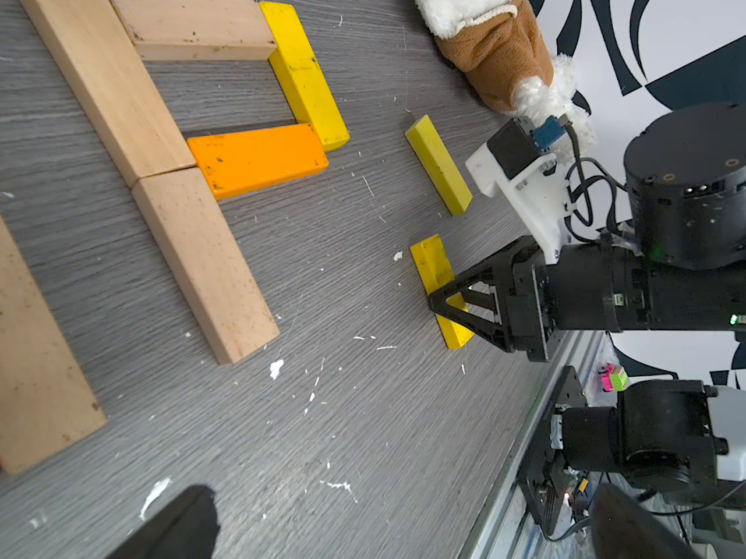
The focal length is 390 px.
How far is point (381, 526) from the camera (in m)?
0.251
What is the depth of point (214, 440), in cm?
18.8
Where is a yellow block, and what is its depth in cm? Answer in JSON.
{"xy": [296, 64], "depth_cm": 26.0}
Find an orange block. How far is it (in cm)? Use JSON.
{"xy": [245, 162], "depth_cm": 21.8}
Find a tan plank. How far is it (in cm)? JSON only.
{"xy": [66, 4], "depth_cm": 16.6}
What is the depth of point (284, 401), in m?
0.220
